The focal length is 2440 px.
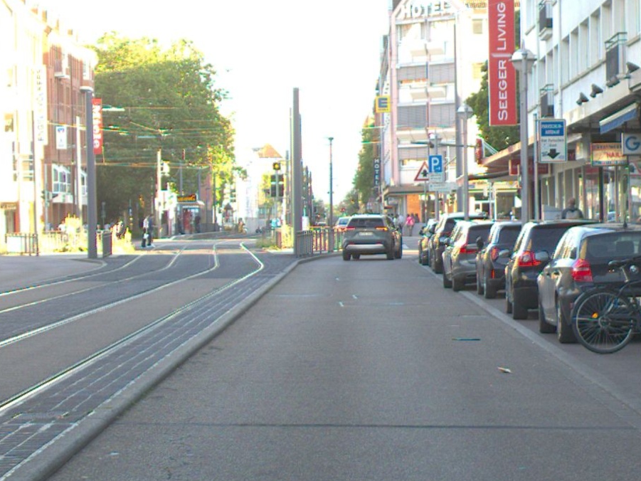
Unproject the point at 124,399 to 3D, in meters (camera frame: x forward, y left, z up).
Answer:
(19.63, 1.58, -1.27)

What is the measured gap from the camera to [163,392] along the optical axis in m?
20.7

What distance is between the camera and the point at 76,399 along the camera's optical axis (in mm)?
19776

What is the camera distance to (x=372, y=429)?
18.1 metres

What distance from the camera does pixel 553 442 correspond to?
17.3m

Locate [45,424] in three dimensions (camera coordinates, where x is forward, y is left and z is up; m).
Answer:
(17.55, 1.97, -1.31)

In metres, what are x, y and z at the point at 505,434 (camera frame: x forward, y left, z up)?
(17.81, -1.36, -1.41)

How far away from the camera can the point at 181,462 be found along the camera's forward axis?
50.8 ft

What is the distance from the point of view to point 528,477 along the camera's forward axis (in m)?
14.9

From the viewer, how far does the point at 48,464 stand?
1458 centimetres

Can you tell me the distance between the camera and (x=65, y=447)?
613 inches

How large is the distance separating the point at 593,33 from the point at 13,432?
56.0 meters

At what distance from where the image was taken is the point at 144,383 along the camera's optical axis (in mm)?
21791
